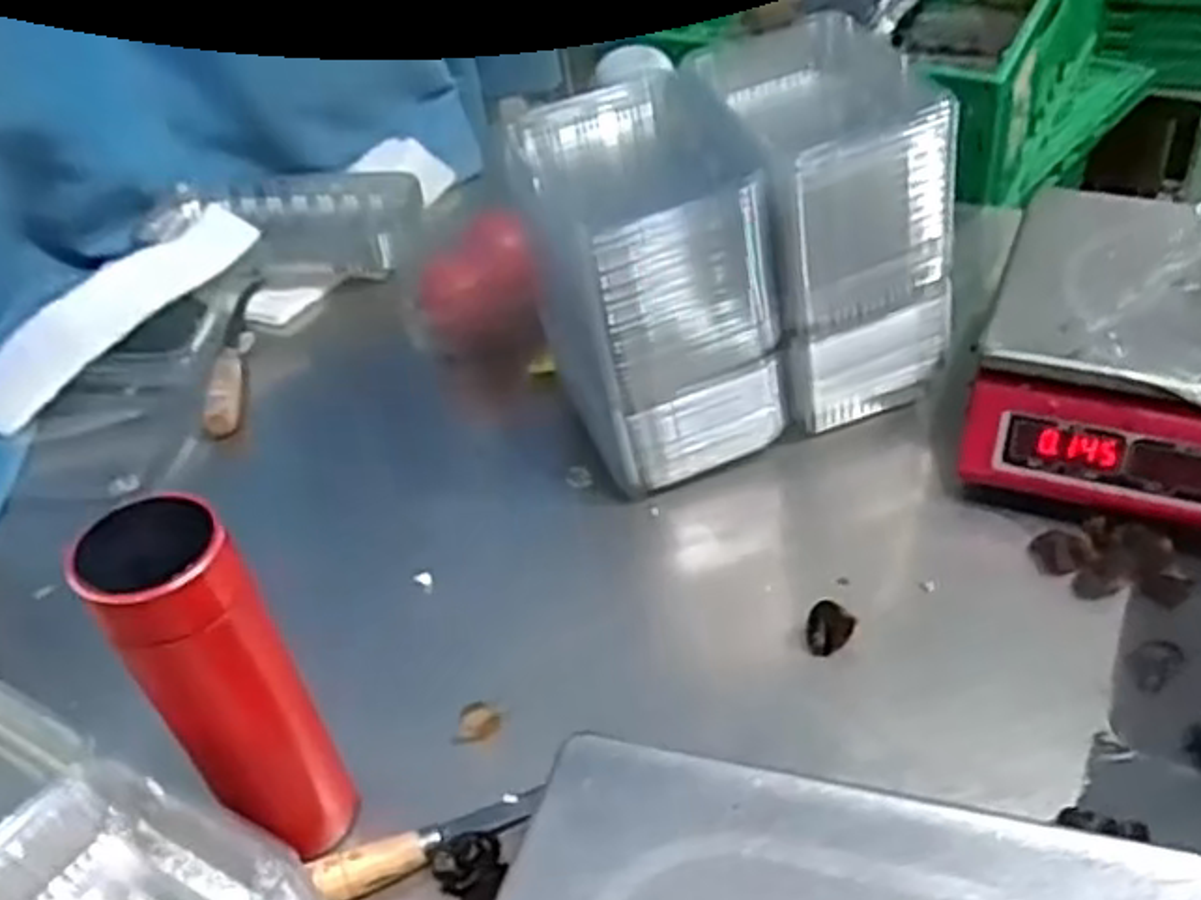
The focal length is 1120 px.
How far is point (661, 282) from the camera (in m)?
0.726
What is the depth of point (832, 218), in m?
0.762
